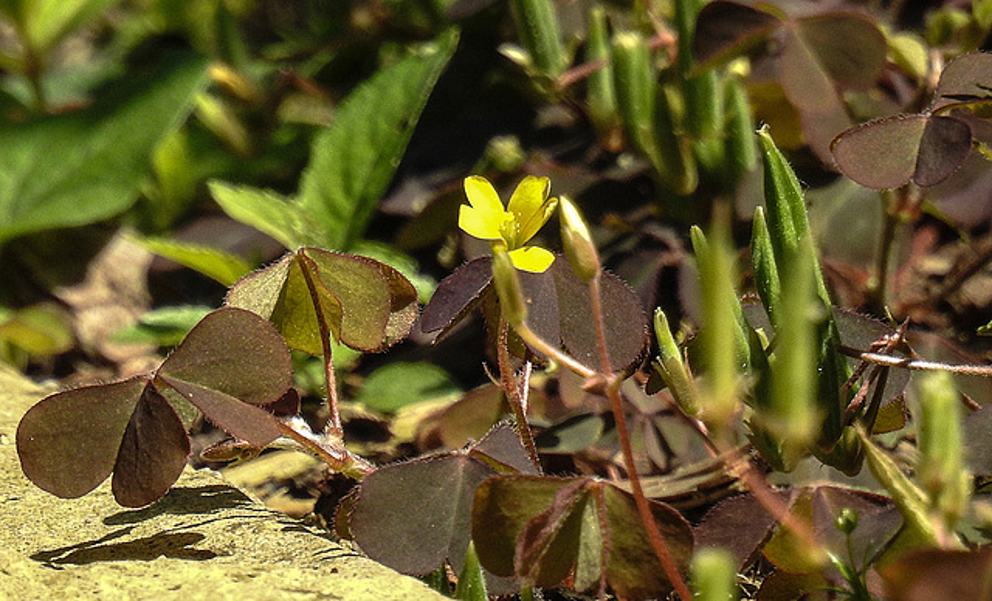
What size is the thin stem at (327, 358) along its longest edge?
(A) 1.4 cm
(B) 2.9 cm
A
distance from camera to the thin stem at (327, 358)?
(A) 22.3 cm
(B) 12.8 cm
B
